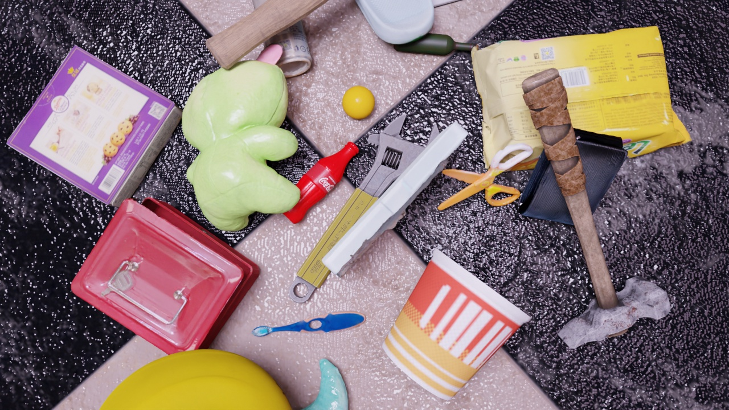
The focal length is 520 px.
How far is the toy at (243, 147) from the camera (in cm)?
59.1
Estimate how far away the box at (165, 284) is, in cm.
58.9
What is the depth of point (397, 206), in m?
0.552
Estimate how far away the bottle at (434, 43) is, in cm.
65.6
